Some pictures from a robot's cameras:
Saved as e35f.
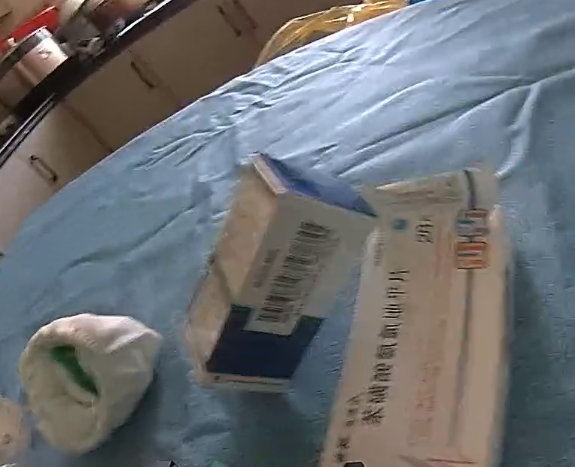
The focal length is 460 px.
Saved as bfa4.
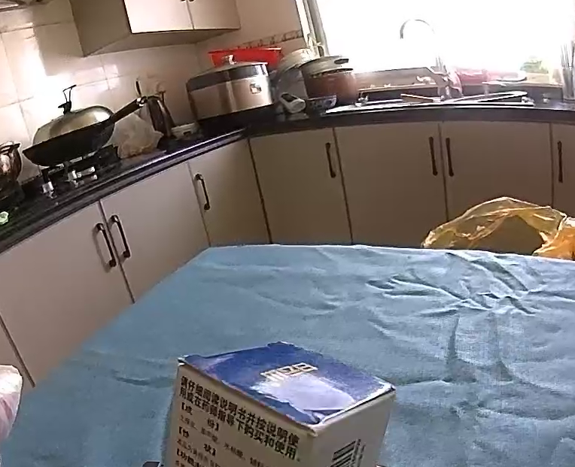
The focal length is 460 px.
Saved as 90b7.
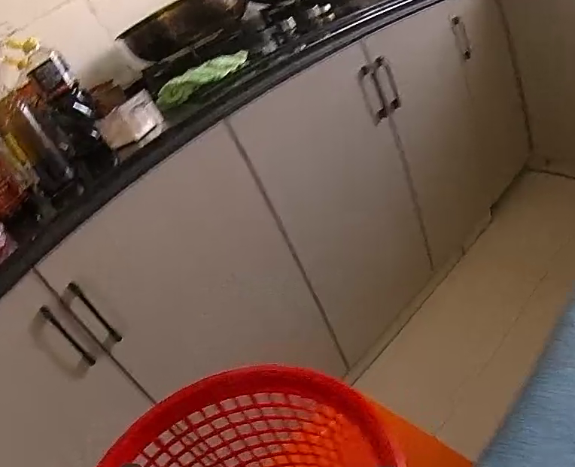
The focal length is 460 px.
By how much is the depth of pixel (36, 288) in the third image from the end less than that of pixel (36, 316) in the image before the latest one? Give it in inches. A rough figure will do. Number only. 24
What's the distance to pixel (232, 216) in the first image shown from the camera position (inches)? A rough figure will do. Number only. 6
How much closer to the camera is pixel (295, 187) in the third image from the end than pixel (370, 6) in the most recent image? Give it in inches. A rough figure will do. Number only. 37
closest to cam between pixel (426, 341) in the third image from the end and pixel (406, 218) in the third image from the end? pixel (426, 341) in the third image from the end
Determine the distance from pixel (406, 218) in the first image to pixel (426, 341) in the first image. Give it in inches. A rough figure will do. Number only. 2
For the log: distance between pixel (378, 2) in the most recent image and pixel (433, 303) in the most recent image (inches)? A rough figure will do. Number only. 33
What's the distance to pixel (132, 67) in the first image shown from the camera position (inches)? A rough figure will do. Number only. 60
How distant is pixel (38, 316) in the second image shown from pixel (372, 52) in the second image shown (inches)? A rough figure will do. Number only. 71
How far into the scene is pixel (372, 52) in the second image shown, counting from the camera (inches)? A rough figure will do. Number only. 81
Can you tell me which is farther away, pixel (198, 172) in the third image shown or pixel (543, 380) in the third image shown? pixel (198, 172) in the third image shown
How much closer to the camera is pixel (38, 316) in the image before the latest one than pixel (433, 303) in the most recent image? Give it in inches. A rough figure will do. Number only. 11
